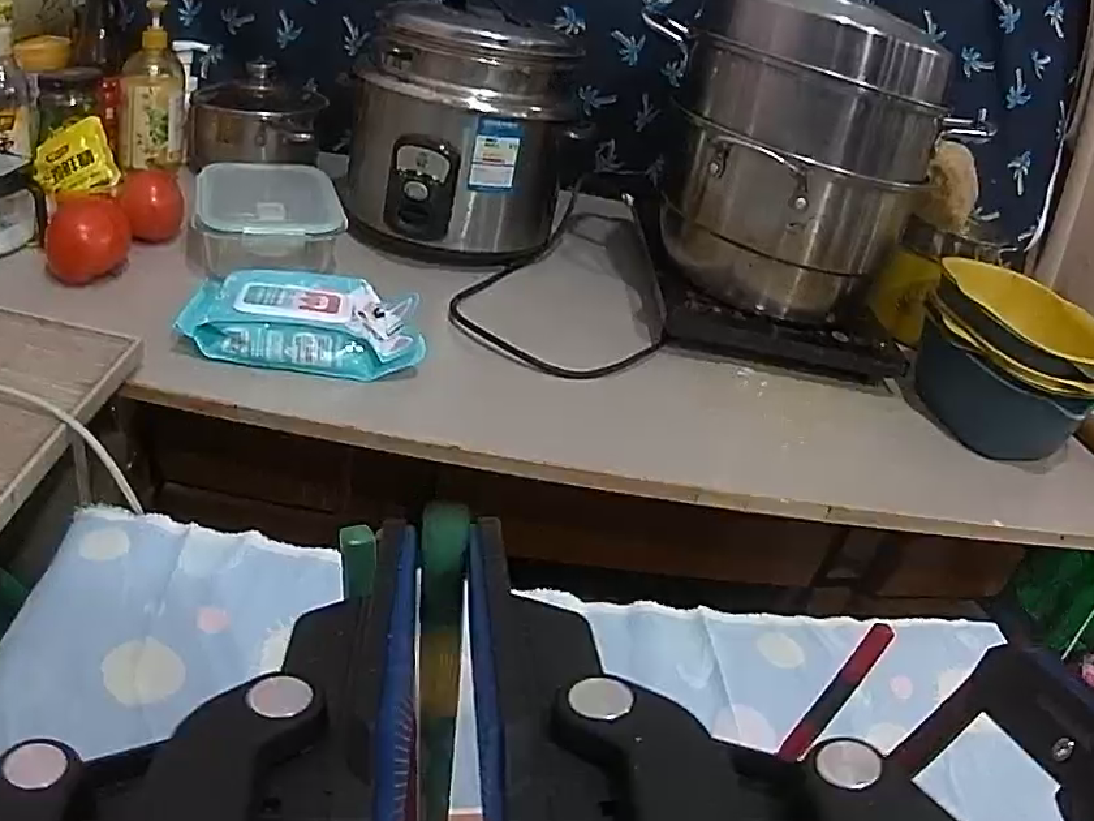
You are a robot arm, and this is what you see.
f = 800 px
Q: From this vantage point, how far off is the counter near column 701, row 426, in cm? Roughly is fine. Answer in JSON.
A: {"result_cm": 66}
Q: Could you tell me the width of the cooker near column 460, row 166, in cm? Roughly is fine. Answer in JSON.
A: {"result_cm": 23}
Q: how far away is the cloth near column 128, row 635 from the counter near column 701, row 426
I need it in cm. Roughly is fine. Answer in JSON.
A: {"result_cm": 49}
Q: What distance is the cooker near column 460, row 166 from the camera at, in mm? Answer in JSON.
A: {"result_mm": 804}
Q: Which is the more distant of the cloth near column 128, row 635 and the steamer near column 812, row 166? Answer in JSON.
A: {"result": "steamer"}
